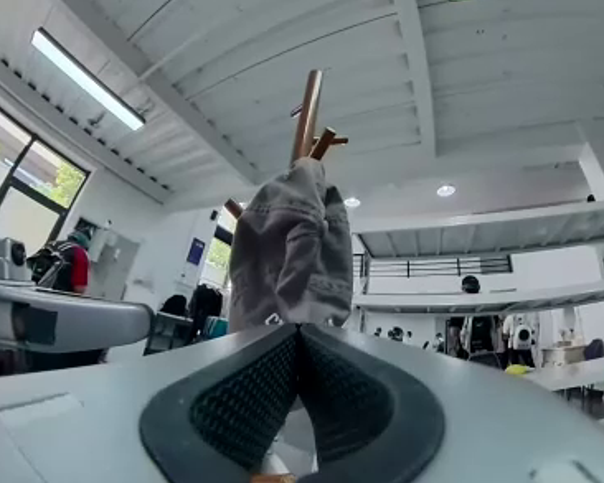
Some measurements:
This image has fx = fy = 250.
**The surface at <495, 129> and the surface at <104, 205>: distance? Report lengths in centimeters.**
Just about 477.3 cm.

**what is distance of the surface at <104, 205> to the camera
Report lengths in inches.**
118.8 in or so.

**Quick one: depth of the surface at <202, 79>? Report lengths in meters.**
That's 1.746 m.

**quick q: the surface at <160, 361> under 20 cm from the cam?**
yes

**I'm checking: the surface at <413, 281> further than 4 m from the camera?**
yes

